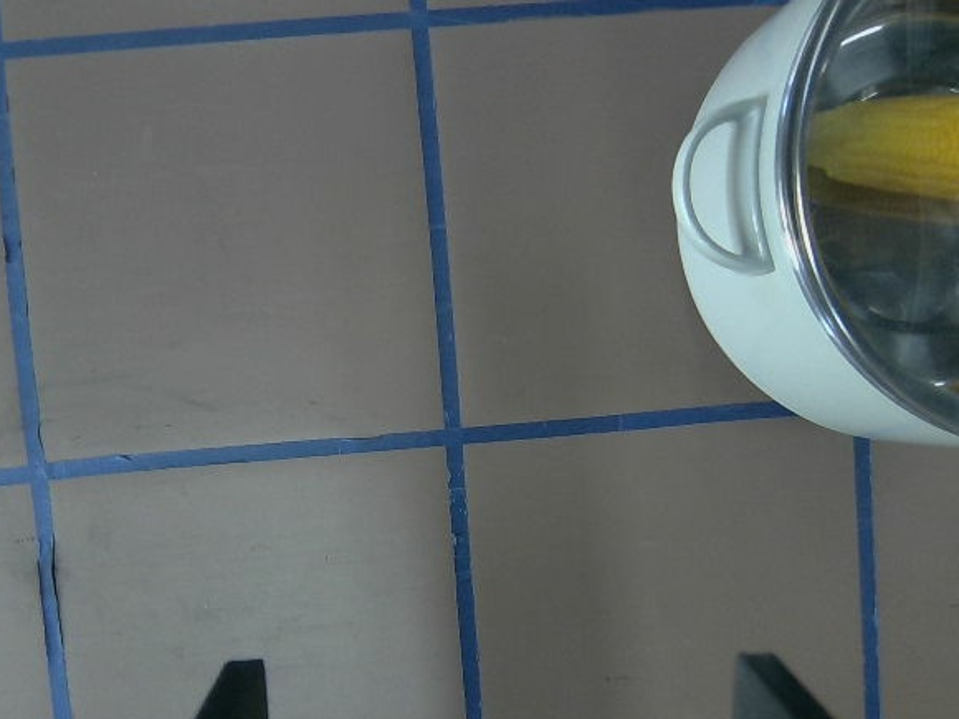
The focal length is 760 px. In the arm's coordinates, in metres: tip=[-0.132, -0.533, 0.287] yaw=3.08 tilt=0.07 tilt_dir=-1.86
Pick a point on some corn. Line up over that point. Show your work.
Corn: pixel (895, 144)
Spot straight below the gripper: (448, 480)
Offset right in the picture ≈ 0.205 m
Offset up in the picture ≈ 0.167 m
Picture right, in the arm's axes = (cos(yaw), sin(yaw)) = (cos(3.08), sin(3.08)) = (-0.998, 0.062)
Picture up, in the arm's axes = (-sin(yaw), cos(yaw)) = (-0.062, -0.998)
Move = offset right × picture right + offset up × picture up = 0.205 × (-0.998, 0.062) + 0.167 × (-0.062, -0.998) = (-0.215, -0.154) m
Goal = tip + move = (-0.132, -0.533) + (-0.215, -0.154) = (-0.347, -0.687) m
Length of the move = √((-0.215)² + (-0.154)²) = 0.264 m
Lined up before the move (within 0.02 m)? 0.264 ≥ 0.02, so no
